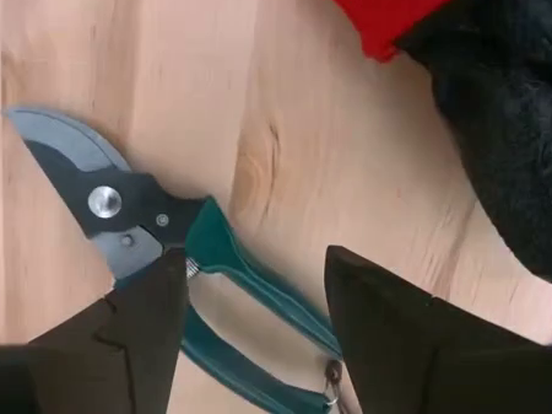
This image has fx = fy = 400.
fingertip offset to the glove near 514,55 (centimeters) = 6.0 to the right, 5.4 up, 0.4 forward
